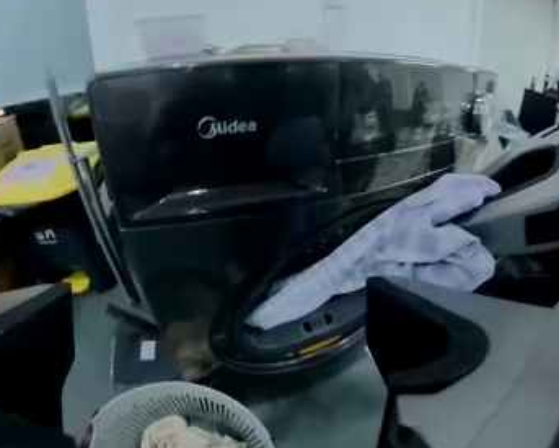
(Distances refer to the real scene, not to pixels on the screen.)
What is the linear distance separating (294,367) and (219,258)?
436 mm

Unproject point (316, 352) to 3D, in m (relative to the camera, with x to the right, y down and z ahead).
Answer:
(0.093, 0.299, 0.579)

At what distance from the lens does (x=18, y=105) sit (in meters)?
0.726

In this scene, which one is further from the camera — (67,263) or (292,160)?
(67,263)

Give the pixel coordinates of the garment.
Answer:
(391, 245)

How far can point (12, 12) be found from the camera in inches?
16.86

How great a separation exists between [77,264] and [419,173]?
1047mm

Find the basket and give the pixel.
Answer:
[118,435]

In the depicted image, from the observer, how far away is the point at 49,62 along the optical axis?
676mm

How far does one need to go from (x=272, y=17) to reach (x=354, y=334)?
1.084m

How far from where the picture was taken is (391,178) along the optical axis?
0.906ft

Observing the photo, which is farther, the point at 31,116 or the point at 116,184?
the point at 31,116

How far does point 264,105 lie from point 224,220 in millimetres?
109

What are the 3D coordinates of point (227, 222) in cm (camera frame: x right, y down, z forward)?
(-4.7, -0.1, 22.6)

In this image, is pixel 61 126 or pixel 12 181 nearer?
pixel 61 126

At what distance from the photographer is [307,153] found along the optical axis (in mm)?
214

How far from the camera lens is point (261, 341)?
1.650 feet

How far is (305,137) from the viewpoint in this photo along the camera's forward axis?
0.204m

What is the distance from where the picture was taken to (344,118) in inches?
8.17
